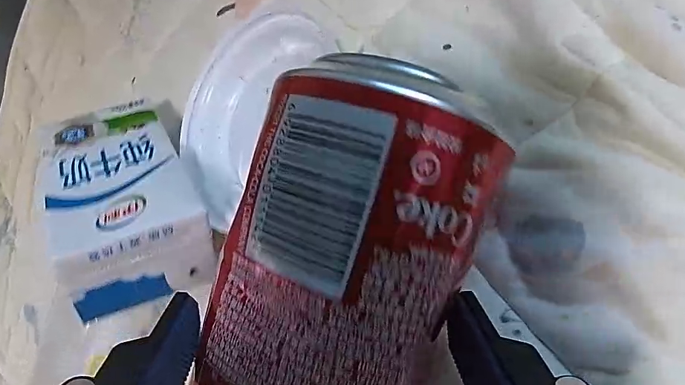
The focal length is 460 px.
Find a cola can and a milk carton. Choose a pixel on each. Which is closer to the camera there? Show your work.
Cola can: pixel (377, 165), depth ≈ 8.9 cm
Milk carton: pixel (121, 212), depth ≈ 16.2 cm
Compare the depths: 8.9 < 16.2
Answer: cola can
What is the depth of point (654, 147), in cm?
10.4
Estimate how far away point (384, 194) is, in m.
0.089
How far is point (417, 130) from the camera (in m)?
0.088
